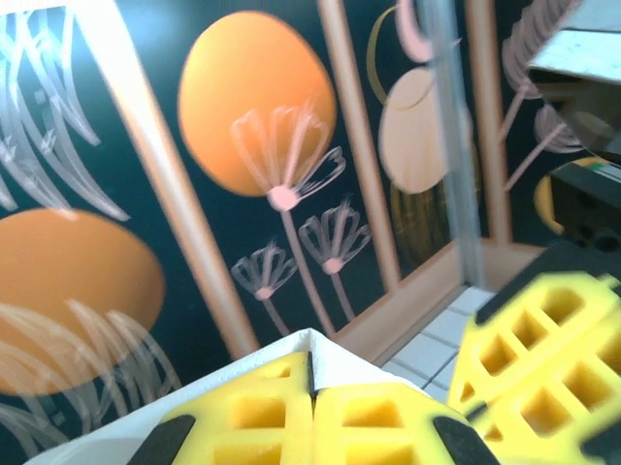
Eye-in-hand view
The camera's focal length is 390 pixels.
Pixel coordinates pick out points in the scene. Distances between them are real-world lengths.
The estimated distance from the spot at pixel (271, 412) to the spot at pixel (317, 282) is 63.1 cm.
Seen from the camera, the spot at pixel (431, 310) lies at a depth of 90.4 cm.
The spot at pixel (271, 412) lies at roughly 7.3 cm from the camera.
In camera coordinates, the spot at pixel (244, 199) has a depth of 58.3 cm.
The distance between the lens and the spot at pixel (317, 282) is 70.1 cm.
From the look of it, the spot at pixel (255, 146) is 57.9 cm from the camera.
